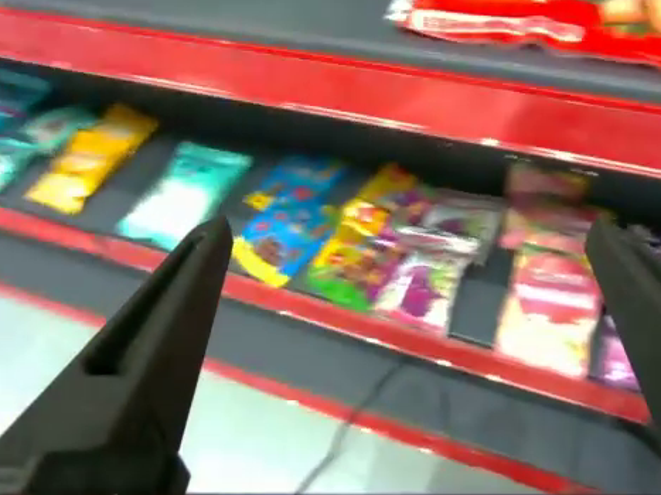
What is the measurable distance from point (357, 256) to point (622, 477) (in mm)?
668

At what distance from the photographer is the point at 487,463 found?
0.90m

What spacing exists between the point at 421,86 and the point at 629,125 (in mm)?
123

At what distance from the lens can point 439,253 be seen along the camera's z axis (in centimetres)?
64.6

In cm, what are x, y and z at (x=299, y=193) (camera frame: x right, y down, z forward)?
(-4.9, -8.7, 76.3)

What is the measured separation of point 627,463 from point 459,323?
53.1 centimetres

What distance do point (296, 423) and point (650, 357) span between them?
3.358 feet

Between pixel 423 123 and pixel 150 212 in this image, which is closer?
pixel 423 123

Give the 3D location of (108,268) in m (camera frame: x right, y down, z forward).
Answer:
(-0.533, 0.051, 1.184)

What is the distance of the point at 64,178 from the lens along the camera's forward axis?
2.767 feet

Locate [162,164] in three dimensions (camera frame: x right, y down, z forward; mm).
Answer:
(-293, -145, 854)

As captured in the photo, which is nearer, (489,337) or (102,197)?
(489,337)

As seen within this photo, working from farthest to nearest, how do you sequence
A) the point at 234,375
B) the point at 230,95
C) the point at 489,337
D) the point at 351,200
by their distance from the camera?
the point at 234,375, the point at 351,200, the point at 489,337, the point at 230,95

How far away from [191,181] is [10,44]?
16.41 inches

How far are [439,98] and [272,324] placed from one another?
86.7cm

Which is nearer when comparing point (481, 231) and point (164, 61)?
point (164, 61)

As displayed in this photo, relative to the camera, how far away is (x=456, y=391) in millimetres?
942

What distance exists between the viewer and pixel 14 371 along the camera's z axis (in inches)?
46.07

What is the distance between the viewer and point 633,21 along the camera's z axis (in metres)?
0.25

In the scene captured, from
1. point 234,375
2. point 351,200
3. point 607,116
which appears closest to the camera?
point 607,116

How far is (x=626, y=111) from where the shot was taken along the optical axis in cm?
24.6

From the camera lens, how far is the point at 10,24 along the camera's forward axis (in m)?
0.42

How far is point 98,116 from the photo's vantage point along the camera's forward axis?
915 millimetres
